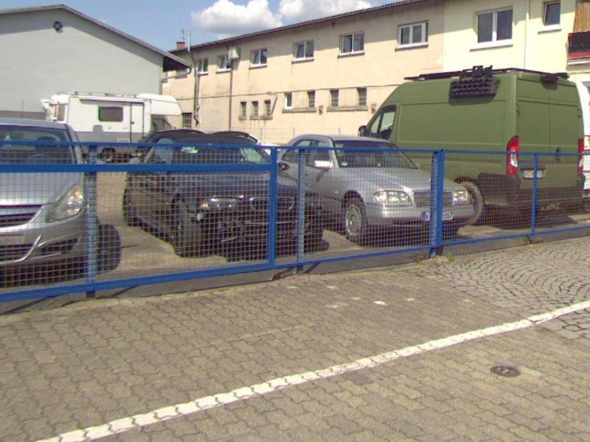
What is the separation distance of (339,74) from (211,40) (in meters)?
12.9

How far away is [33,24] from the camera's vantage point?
3171cm

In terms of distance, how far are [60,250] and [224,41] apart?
3569cm

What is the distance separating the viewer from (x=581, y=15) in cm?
2003

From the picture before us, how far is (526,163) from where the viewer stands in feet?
31.7

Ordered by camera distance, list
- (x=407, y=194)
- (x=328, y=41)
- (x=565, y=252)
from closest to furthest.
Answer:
(x=407, y=194) < (x=565, y=252) < (x=328, y=41)

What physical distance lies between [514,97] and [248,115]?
30133mm

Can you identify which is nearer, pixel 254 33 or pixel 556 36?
pixel 556 36

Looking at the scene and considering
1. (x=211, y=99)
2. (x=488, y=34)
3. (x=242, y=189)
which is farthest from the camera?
(x=211, y=99)

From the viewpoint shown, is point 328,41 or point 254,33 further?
point 254,33

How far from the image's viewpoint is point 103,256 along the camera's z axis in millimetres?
6547

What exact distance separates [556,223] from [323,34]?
934 inches

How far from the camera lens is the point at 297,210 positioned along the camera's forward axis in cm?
763

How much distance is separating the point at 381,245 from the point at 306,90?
2618 cm

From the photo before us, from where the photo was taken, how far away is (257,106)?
125ft

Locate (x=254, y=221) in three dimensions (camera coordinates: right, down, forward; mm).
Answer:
(-428, 3, 7245)

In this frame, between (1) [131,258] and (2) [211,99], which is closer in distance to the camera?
(1) [131,258]

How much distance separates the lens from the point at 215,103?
4230 centimetres

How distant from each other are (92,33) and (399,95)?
25.4 metres

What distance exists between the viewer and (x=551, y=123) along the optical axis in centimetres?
1017

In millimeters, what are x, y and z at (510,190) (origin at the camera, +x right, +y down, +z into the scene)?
(2870, -377, 8304)

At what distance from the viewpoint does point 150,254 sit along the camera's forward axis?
753cm

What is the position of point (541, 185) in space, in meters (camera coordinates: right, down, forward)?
(3.52, -0.48, 8.85)
